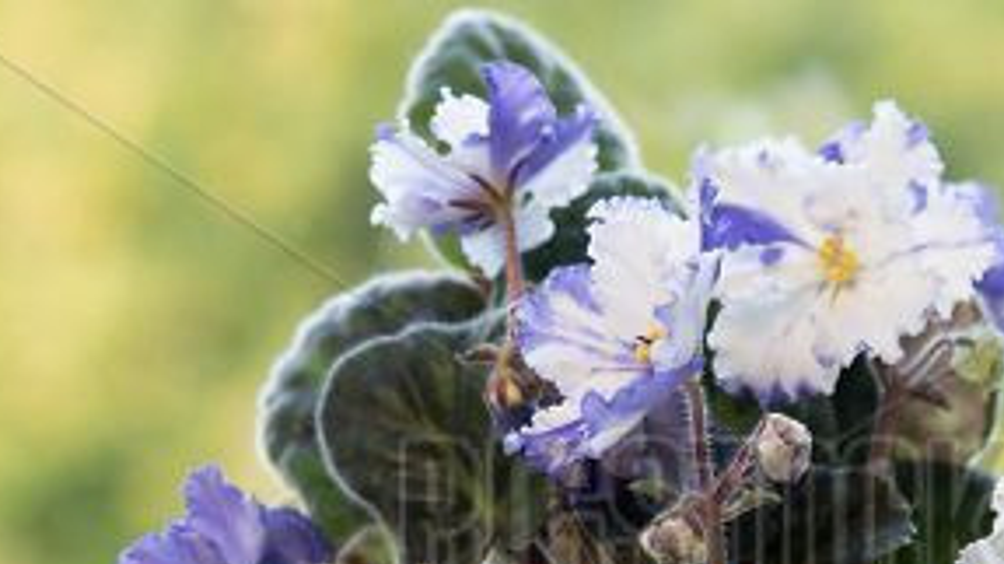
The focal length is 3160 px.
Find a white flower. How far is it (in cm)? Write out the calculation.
Pixel: (830, 257)
Endpoints: (722, 303), (967, 201)
Size in the image = √((967 - 722)² + (303 - 201)²) = 265 px
Physical size ≈ 4.8 cm
Depth = focal length × physical size / size in the image = 3160 × 4.8 / 265 = 57.2 cm
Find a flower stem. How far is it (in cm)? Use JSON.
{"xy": [715, 555], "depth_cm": 58.0}
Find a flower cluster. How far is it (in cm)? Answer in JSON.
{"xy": [711, 253], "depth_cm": 55.5}
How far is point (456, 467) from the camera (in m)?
0.63
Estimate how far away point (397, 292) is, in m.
0.67
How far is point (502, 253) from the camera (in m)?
0.63
